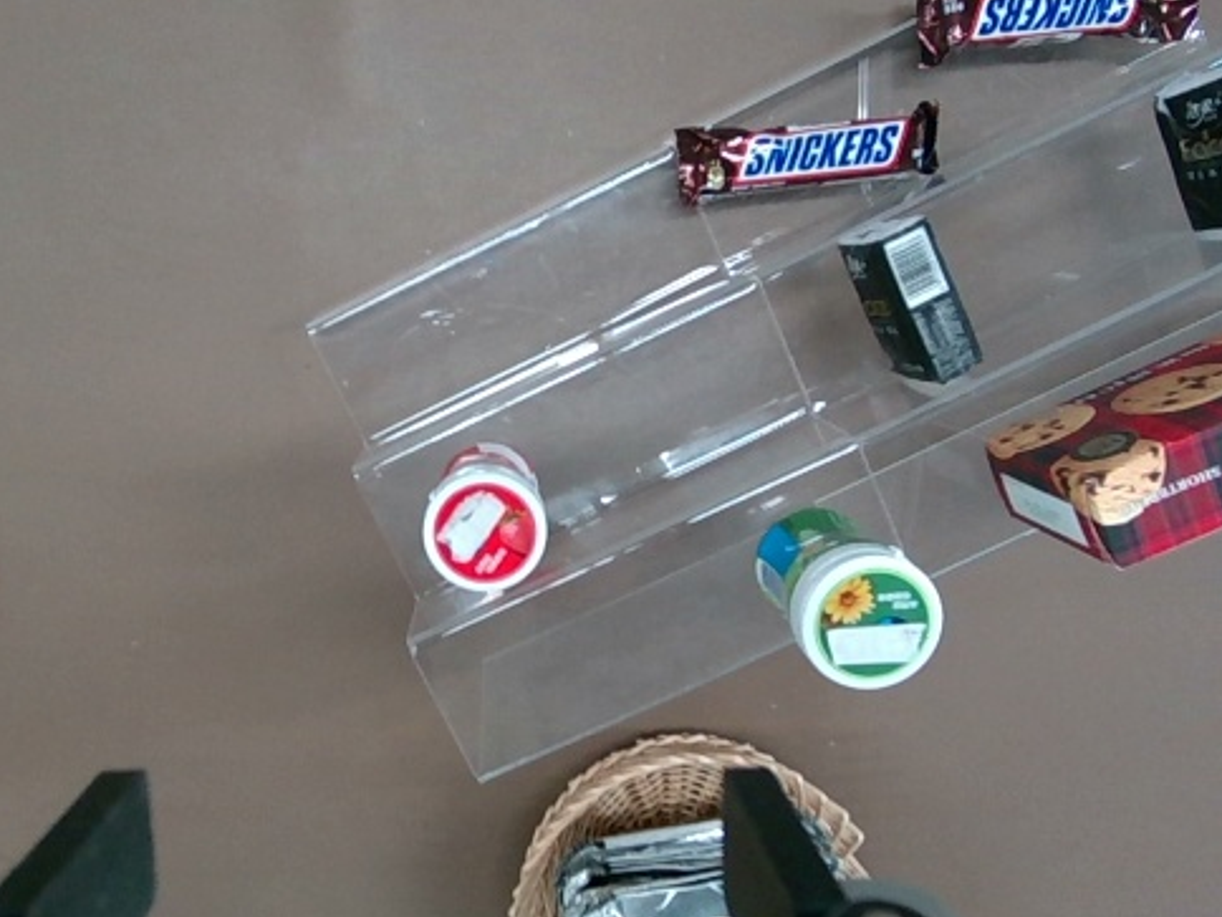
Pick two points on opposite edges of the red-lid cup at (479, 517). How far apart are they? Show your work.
Actual size ≈ 4.8 cm
Edges: (425, 517), (544, 517)
Apparent size = 544 - 425 = 119 px
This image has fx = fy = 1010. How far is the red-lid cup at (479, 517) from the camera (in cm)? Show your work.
Depth = focal length * actual size / apparent size = 1010 * 4.8 / 119 = 40.7 cm
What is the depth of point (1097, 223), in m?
0.561
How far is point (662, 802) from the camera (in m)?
0.617
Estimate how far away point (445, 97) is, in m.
0.555
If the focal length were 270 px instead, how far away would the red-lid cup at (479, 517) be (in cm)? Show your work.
Depth = focal length * actual size / apparent size = 270 * 4.8 / 119 = 10.9 cm
